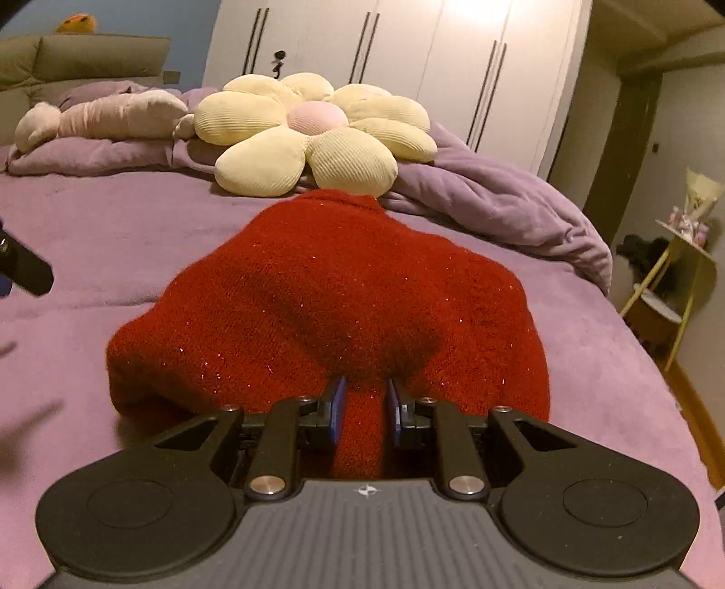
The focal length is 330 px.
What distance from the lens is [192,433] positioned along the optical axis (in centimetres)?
7.5

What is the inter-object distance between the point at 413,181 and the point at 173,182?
0.48 meters

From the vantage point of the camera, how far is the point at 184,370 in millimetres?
121

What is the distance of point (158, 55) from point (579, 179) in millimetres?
4042

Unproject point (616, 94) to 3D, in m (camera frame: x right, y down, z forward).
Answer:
(2.776, -2.364, 2.447)

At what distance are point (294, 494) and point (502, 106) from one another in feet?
7.31

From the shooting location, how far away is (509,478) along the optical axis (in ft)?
0.22

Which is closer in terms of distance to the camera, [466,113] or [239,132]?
[239,132]

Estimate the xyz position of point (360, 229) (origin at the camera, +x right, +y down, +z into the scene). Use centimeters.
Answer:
(-0.5, -4.8, 21.0)

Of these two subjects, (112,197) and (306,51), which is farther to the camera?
(306,51)

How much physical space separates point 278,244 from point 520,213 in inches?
20.85

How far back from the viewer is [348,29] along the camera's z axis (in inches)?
65.24

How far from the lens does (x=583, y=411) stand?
0.781 ft

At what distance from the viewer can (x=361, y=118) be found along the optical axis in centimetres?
70.4

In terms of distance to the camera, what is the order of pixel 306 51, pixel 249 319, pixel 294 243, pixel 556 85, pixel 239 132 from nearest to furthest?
pixel 249 319, pixel 294 243, pixel 239 132, pixel 556 85, pixel 306 51

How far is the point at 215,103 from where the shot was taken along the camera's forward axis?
57.9cm

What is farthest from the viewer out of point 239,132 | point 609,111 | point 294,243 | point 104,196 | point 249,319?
point 609,111

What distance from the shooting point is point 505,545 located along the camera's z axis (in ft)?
0.13

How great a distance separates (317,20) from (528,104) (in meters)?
1.49

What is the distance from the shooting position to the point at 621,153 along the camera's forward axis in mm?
2423

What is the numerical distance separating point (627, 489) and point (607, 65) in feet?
14.29

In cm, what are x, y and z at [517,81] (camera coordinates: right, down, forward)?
(91.5, -137.4, 159.1)

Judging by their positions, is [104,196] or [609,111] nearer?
[104,196]
